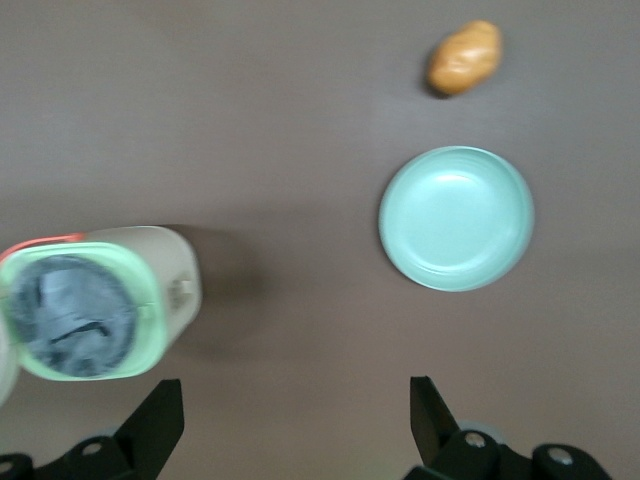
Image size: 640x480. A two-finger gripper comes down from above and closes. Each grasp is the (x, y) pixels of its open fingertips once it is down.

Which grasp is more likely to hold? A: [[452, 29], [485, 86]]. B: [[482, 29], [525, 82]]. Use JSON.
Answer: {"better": "A", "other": "finger_hits_object"}

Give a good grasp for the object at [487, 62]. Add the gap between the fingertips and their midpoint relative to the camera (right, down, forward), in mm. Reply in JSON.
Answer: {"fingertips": [[444, 31], [479, 92]], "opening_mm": 88, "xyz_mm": [174, -225, 483]}

